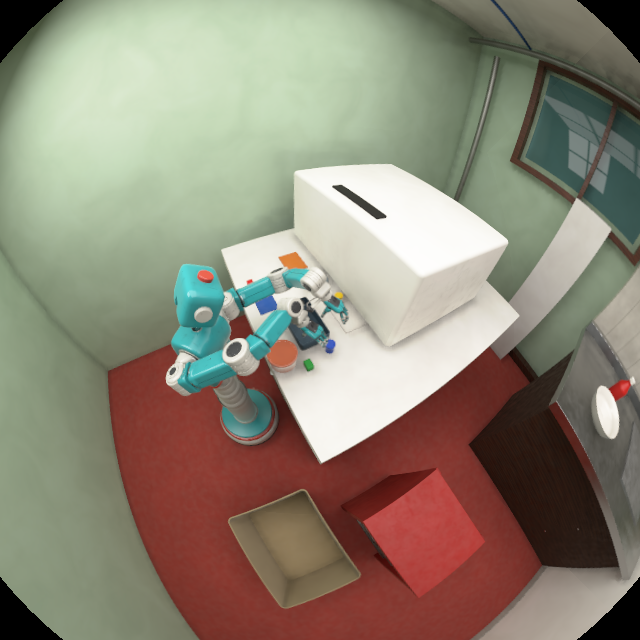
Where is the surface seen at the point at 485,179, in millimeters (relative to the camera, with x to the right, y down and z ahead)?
(1535, -1304, 1673)

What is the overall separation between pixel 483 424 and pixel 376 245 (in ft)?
5.849

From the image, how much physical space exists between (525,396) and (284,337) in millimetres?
1817

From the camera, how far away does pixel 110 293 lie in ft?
4.107

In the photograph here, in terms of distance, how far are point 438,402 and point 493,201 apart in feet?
6.140

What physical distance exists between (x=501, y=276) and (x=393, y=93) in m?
1.890

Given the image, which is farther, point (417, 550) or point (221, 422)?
point (221, 422)

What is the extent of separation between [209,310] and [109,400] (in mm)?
1944

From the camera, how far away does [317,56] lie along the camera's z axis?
800 mm

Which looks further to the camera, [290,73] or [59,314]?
[59,314]

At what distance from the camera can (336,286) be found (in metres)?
1.203

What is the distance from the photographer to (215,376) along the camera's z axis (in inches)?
24.60

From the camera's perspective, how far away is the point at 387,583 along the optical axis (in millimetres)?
895

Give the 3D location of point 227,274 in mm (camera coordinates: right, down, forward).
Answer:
(-686, -337, 1726)

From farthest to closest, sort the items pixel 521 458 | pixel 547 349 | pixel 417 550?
pixel 547 349 → pixel 521 458 → pixel 417 550

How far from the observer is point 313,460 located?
1.450m

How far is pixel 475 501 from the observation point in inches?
47.96

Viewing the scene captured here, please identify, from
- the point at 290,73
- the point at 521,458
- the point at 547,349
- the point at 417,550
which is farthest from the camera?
the point at 547,349

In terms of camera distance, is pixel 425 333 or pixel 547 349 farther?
pixel 547 349

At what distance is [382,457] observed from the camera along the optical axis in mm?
1472

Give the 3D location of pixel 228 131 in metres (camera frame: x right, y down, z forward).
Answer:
(-0.485, -1.000, 0.982)

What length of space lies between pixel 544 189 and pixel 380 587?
10.282 feet

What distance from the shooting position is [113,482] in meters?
1.035
